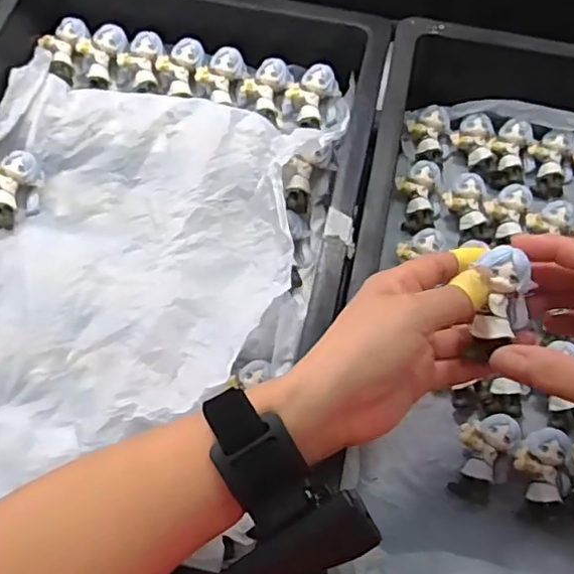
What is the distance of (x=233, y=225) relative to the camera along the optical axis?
0.452m

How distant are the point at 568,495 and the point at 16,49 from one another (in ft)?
1.733

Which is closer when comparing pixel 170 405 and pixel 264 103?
pixel 170 405

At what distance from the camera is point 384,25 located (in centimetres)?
49.9

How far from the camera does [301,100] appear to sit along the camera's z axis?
0.524 m

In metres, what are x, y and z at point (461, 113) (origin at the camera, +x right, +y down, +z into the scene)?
(0.150, -0.147, 0.540)

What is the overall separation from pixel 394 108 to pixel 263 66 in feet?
0.419

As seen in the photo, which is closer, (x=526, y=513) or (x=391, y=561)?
(x=391, y=561)

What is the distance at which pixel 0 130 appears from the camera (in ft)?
1.545

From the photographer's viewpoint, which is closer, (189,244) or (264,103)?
(189,244)

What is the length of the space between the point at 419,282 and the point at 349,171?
0.140 m

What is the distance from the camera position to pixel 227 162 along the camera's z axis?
46.2 centimetres

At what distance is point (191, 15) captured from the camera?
543 millimetres

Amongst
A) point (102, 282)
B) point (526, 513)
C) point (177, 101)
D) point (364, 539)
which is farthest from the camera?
point (177, 101)

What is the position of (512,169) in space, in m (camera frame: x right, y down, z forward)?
(0.189, -0.096, 0.524)

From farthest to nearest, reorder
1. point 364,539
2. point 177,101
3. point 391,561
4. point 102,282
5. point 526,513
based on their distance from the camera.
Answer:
1. point 177,101
2. point 102,282
3. point 526,513
4. point 391,561
5. point 364,539

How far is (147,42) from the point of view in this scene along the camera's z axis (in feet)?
1.719

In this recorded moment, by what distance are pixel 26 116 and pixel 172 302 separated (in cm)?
20.6

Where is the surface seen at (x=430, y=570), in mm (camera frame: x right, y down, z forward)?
(88, 174, 360)

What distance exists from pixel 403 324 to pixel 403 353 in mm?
14

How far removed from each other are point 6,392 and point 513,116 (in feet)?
1.482

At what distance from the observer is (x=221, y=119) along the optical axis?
48.1 centimetres

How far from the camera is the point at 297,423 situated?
270 mm
